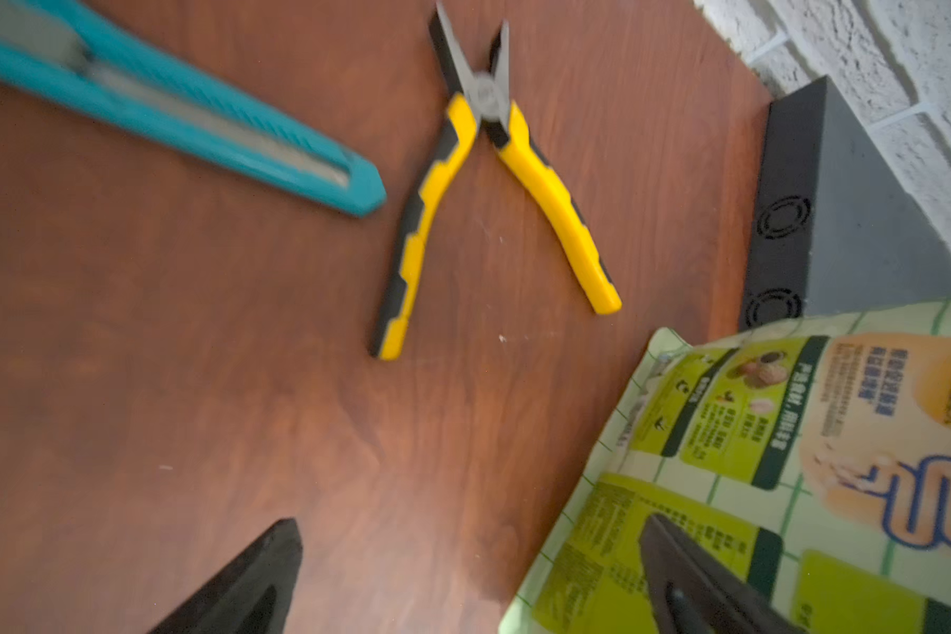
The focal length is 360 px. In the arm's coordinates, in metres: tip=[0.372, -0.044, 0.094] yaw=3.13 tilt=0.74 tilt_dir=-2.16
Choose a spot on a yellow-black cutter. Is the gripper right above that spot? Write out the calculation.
Yellow-black cutter: at (479, 106)
Going straight down, the gripper lands at: (398, 465)
Error right in the picture ≈ 0.031 m
Error up in the picture ≈ 0.164 m
Picture right, in the arm's axes = (cos(yaw), sin(yaw)) = (cos(3.13), sin(3.13)) = (-1.000, 0.012)
Picture up, in the arm's axes = (-sin(yaw), cos(yaw)) = (-0.012, -1.000)
Move = error right × picture right + error up × picture up = 0.031 × (-1.000, 0.012) + 0.164 × (-0.012, -1.000) = (-0.033, -0.164) m
Goal = tip + move = (0.372, -0.044) + (-0.033, -0.164) = (0.339, -0.208) m
Distance to move = √((-0.033)² + (-0.164)²) = 0.167 m
Lined up (within 0.02 m)? 0.167 ≥ 0.02, so no
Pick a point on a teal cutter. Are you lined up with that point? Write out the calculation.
Teal cutter: at (49, 47)
Going straight down, the gripper lands at: (398, 465)
Error right in the picture ≈ -0.120 m
Error up in the picture ≈ 0.136 m
Picture right, in the arm's axes = (cos(yaw), sin(yaw)) = (cos(3.13), sin(3.13)) = (-1.000, 0.012)
Picture up, in the arm's axes = (-sin(yaw), cos(yaw)) = (-0.012, -1.000)
Move = error right × picture right + error up × picture up = -0.120 × (-1.000, 0.012) + 0.136 × (-0.012, -1.000) = (0.118, -0.137) m
Goal = tip + move = (0.372, -0.044) + (0.118, -0.137) = (0.490, -0.181) m
Distance to move = √(0.118² + (-0.137)²) = 0.181 m
Lined up (within 0.02 m)? 0.181 ≥ 0.02, so no
